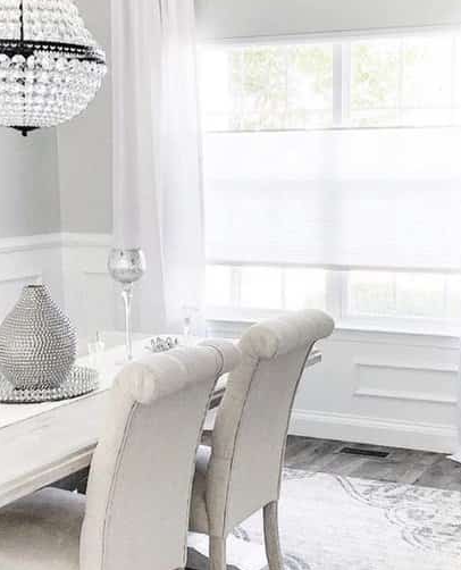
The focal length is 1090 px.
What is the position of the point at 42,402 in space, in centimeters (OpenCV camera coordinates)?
(-51, 32, 295)

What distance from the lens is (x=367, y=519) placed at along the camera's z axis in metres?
4.21

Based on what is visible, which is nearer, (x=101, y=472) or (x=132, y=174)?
(x=101, y=472)

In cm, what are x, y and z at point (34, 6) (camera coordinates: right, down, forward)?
(-55, -78, 302)

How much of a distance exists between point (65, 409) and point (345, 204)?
2646 millimetres

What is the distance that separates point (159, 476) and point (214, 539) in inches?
20.1

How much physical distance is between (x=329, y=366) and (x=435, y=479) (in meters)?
0.87

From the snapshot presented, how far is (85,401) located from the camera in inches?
117

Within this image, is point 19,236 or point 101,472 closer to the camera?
point 101,472

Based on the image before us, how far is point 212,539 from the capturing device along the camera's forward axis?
305cm

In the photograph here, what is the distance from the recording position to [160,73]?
538cm

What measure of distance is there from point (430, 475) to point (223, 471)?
2.04 metres

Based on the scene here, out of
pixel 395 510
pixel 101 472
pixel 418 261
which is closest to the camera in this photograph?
pixel 101 472

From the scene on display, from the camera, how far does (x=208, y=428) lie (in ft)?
12.4

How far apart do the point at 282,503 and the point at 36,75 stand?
6.96 ft

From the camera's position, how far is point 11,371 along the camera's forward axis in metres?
3.01

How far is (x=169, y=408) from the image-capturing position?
8.26ft

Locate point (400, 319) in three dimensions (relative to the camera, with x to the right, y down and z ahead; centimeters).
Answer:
(81, 17, 529)

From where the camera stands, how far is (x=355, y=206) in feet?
17.1

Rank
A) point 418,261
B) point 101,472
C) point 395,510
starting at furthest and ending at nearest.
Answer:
1. point 418,261
2. point 395,510
3. point 101,472

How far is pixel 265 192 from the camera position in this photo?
17.7 feet

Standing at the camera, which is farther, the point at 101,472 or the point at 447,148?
the point at 447,148

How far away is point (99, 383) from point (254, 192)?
7.98 ft
